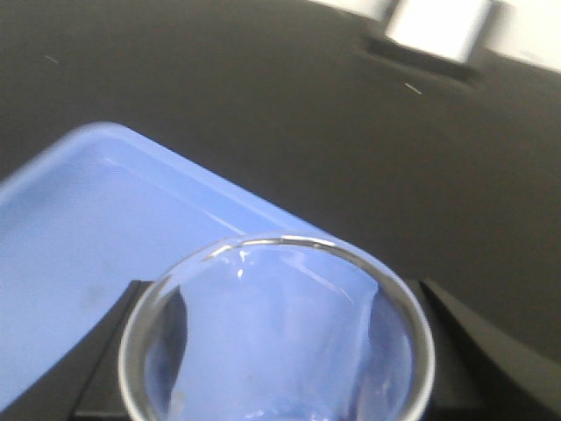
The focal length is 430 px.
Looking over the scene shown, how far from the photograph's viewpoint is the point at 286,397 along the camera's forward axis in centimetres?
11.3

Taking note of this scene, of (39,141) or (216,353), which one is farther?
(39,141)

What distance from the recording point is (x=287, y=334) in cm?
12.3

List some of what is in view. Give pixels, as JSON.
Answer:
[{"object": "beaker", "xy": [279, 343]}]

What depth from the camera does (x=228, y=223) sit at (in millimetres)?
387

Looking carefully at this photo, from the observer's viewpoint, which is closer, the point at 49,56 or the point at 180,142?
the point at 180,142

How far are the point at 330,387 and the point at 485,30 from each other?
0.55 meters

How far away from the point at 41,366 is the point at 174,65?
14.15 inches

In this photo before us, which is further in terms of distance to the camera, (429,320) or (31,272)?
(31,272)

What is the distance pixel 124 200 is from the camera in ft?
1.31

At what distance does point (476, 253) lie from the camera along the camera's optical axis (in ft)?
1.29

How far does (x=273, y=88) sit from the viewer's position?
51.7cm

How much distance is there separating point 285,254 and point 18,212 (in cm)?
34.0

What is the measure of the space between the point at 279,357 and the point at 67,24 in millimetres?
589

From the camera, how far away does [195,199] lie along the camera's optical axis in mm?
395

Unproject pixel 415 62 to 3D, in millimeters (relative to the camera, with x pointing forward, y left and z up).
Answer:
(552, -172, 169)

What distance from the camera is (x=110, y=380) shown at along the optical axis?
7.7 centimetres

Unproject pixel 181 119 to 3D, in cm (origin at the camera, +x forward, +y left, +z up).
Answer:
(47.2, 10.7, 8.3)
